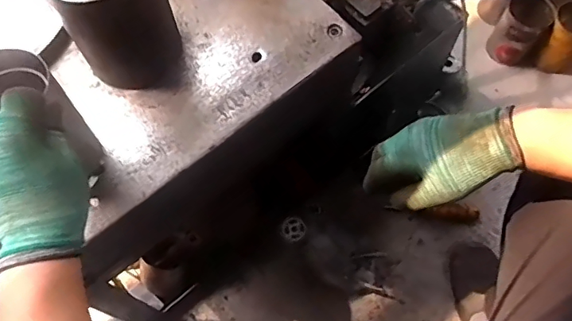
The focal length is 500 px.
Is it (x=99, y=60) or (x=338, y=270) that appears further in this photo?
(x=338, y=270)

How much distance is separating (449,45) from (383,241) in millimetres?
400

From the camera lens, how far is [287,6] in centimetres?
63.6

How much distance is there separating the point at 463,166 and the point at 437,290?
1.592ft

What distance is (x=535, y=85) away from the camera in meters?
1.098

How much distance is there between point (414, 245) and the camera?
0.959 metres

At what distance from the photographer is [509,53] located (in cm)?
108.3

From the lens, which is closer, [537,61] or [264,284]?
[264,284]

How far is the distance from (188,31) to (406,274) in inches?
22.80

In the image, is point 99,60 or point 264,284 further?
point 264,284

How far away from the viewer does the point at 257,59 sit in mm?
603

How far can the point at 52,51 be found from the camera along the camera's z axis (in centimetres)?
60.8

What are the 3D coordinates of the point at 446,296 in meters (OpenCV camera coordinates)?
(0.281, 0.239, 0.881)

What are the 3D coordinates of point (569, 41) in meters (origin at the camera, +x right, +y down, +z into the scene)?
(0.571, -0.240, 1.016)

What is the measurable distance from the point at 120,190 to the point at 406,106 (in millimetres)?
520

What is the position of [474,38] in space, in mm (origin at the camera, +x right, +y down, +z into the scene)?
(454, -295, 1212)

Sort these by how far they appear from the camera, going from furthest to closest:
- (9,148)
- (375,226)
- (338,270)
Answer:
(375,226) → (338,270) → (9,148)

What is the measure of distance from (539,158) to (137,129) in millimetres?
414

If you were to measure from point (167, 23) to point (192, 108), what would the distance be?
10.9 cm

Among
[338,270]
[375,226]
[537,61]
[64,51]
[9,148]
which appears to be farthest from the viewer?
[537,61]

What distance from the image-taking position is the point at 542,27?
40.46 inches

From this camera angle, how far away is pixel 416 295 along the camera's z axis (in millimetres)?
894

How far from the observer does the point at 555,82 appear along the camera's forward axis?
1.107 metres
